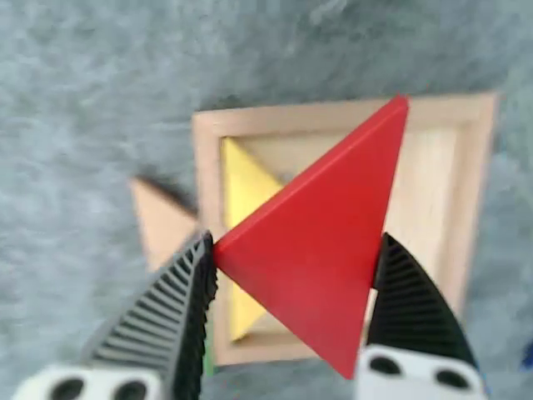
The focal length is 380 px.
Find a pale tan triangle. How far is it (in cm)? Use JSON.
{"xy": [167, 224], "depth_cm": 16.0}
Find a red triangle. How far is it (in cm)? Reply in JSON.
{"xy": [302, 254], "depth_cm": 11.3}
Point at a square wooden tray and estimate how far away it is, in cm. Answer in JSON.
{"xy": [431, 214], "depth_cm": 16.0}
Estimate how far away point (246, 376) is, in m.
0.195
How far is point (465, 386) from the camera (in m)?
0.071
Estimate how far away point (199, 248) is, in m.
0.112
